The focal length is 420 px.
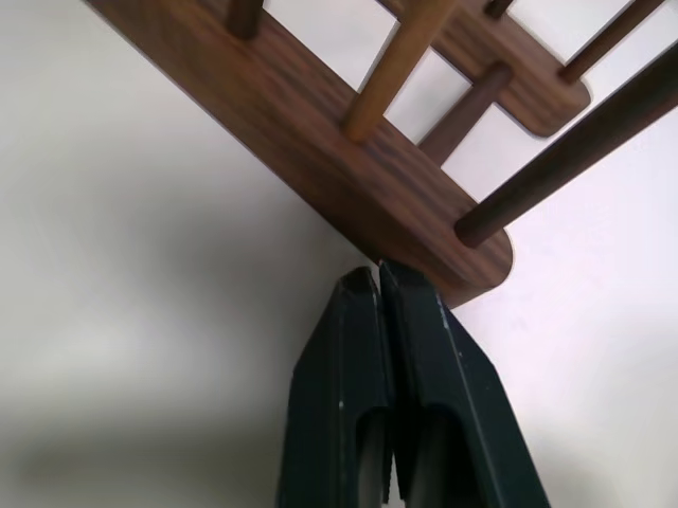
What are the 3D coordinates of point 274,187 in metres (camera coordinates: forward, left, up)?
(0.114, 0.016, 0.018)

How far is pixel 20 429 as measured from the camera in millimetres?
74

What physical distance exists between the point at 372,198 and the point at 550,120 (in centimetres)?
11.4

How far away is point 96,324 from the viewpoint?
86mm

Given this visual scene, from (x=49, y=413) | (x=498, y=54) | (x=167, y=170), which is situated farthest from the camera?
(x=498, y=54)

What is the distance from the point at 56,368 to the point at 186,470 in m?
0.032

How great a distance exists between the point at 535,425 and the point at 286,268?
7.6 cm

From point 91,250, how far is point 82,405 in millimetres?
33

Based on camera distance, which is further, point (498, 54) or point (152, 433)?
point (498, 54)

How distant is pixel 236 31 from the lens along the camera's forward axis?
101 millimetres

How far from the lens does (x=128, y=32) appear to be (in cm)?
11.5

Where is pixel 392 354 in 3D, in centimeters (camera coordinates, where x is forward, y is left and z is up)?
(6.9, -1.0, -1.7)

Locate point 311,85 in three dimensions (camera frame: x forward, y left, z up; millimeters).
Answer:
(103, 5, 42)

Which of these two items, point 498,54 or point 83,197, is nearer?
point 83,197

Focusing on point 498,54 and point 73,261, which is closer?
point 73,261

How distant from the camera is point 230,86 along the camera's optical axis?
10.5 centimetres

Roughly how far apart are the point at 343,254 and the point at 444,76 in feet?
0.341

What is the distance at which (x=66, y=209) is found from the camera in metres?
0.093

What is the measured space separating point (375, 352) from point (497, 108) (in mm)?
150

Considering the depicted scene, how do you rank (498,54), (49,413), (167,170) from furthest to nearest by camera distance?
(498,54) → (167,170) → (49,413)

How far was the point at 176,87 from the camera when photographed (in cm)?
11.7

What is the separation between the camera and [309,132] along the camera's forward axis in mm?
100

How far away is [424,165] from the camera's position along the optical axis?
4.05 inches
